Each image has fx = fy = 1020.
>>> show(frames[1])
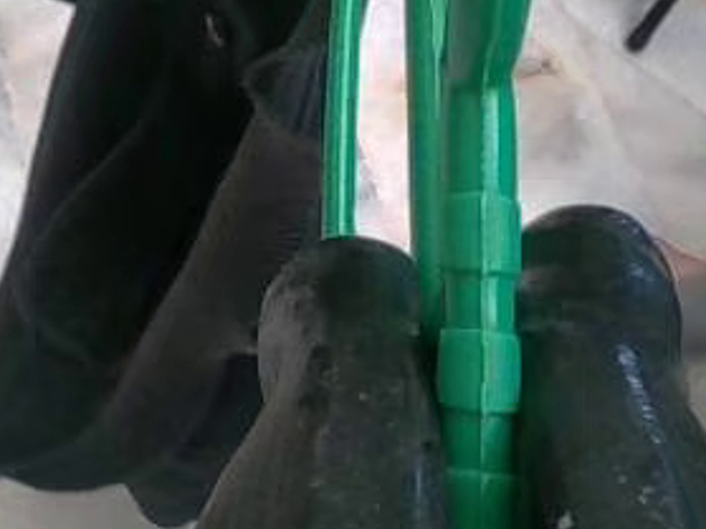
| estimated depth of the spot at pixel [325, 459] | 6 centimeters |
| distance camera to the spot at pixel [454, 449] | 7 centimeters |
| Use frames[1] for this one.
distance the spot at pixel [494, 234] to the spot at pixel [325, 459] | 3 centimeters |
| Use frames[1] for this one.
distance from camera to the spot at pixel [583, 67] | 114 centimeters |
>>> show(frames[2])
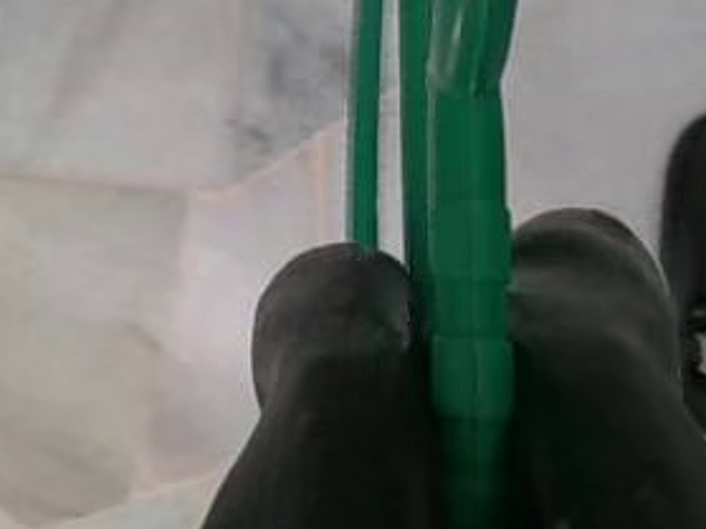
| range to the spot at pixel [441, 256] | 7 centimeters |
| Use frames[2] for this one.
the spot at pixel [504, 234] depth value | 7 centimeters |
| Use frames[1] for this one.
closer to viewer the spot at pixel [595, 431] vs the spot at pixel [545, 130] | the spot at pixel [595, 431] |
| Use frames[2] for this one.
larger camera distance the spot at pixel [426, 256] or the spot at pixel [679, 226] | the spot at pixel [679, 226] |
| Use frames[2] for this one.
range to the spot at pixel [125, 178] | 64 centimeters |
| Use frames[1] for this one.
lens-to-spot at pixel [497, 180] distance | 8 centimeters |
